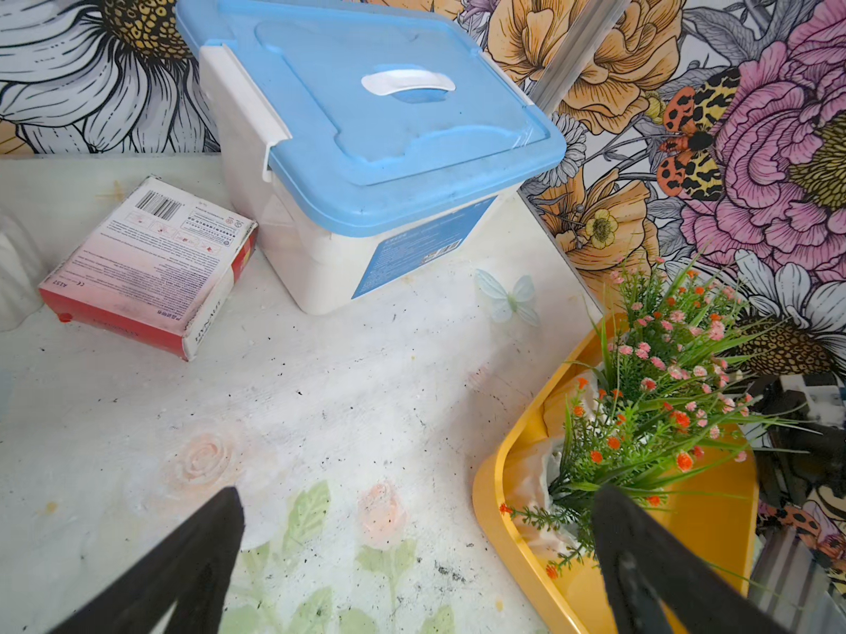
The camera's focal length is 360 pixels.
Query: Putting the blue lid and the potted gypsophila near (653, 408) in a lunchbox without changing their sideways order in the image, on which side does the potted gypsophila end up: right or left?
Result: Right.
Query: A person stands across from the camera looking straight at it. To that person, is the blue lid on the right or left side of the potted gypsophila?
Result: Right.
